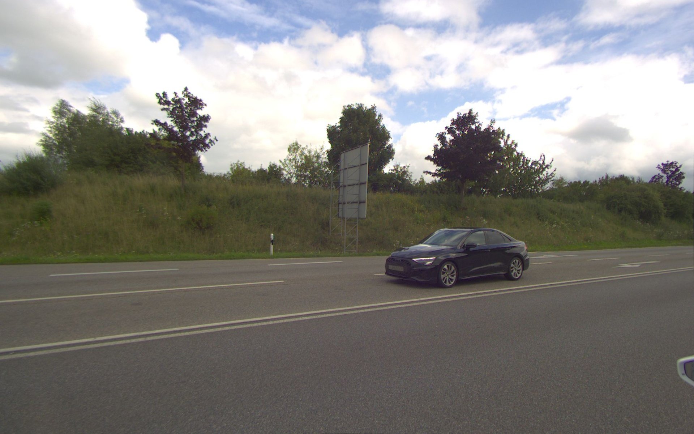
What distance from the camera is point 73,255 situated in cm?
1332

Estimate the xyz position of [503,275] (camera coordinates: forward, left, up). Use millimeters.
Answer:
(10053, -4342, -1515)

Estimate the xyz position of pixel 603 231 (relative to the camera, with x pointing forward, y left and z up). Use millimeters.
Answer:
(33221, -23690, -1081)

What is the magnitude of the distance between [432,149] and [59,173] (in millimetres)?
24318

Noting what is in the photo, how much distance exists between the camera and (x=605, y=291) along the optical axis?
26.0 ft

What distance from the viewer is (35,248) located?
50.5 ft

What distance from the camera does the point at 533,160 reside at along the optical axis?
40.1 meters

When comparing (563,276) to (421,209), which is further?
(421,209)

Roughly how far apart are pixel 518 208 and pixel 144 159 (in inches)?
1249

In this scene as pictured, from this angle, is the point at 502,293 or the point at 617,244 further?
the point at 617,244

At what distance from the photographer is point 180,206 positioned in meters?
20.2

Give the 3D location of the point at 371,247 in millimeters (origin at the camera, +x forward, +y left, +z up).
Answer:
(18594, -1164, -1411)

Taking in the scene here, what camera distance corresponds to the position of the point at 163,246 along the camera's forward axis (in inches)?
672

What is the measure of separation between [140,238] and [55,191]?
6.77m

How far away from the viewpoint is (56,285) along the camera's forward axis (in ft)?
25.7

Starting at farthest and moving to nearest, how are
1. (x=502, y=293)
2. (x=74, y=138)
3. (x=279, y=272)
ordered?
(x=74, y=138)
(x=279, y=272)
(x=502, y=293)

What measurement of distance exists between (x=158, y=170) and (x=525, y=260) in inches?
1072

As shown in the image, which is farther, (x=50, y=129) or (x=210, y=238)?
(x=50, y=129)

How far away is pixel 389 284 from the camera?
848 cm

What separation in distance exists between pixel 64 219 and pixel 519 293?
20.0 m

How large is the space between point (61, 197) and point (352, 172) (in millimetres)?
15535

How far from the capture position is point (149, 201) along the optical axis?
20.0m

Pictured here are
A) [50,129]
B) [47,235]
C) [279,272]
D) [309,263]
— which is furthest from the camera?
[50,129]
